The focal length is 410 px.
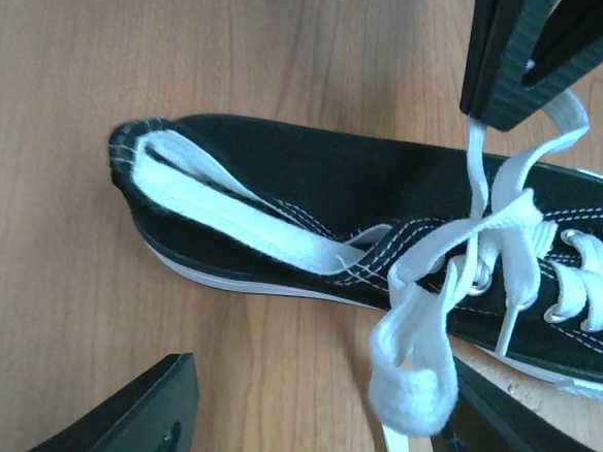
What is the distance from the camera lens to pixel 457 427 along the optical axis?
0.08 metres

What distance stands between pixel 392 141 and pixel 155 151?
0.297 feet

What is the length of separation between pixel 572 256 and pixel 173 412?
5.14 inches

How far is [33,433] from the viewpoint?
14.3 centimetres

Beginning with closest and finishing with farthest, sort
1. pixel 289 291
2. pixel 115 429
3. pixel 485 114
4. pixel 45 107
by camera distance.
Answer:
pixel 115 429 → pixel 485 114 → pixel 289 291 → pixel 45 107

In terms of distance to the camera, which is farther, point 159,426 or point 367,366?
point 367,366

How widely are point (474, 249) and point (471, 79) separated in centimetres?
6.0

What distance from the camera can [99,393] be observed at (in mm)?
149

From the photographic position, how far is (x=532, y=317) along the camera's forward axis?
136 millimetres

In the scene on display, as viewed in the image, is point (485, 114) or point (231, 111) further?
point (231, 111)

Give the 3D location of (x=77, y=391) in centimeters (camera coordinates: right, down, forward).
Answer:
(-8.3, 6.1, 14.8)

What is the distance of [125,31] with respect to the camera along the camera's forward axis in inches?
7.36

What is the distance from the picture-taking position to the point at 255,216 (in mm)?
121

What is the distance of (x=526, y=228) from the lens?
11.2 centimetres

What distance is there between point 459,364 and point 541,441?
0.093 ft

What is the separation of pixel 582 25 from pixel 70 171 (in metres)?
0.19

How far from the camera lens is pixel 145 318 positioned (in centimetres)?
15.7

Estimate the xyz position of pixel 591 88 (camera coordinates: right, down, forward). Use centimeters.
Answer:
(15.3, -7.3, 20.9)

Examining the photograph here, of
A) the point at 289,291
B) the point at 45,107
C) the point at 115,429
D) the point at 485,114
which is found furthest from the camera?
the point at 45,107

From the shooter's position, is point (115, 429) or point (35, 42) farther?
point (35, 42)

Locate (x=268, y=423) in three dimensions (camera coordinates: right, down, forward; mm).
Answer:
(-12, 76, 153)

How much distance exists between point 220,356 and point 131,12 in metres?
0.16

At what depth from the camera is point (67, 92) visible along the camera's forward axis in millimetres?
177
